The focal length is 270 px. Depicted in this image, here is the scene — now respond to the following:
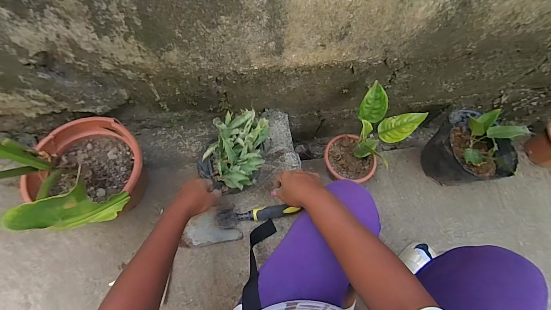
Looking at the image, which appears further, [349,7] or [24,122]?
[24,122]

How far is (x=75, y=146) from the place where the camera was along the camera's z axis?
54.9 cm

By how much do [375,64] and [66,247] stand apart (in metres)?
0.760

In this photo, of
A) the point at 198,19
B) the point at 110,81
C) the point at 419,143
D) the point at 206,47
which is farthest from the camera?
the point at 419,143

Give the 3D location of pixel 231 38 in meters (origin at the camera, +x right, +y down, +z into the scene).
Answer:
(-0.077, -0.201, 0.467)

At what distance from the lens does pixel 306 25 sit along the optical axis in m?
0.466

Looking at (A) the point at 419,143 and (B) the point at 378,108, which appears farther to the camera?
(A) the point at 419,143

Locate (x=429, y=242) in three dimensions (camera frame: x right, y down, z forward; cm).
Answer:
(45.1, 25.6, 79.2)

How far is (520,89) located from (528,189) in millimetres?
317

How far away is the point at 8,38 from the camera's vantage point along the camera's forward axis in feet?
1.330

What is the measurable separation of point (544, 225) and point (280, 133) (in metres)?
0.870

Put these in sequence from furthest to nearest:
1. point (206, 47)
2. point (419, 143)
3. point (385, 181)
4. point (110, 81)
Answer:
point (419, 143) → point (385, 181) → point (110, 81) → point (206, 47)

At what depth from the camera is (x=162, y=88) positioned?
0.573 meters

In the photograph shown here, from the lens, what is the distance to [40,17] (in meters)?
0.385

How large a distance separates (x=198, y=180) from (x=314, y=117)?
16.43 inches

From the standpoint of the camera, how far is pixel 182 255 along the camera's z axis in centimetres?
56.5

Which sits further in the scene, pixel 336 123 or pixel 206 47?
pixel 336 123

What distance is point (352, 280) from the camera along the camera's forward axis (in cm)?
36.6

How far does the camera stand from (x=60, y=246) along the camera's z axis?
0.561 meters

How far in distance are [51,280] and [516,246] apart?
1193mm

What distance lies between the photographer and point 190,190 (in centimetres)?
48.6

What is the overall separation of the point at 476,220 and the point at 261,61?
793mm

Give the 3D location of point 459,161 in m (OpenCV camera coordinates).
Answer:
(0.515, 0.017, 0.756)
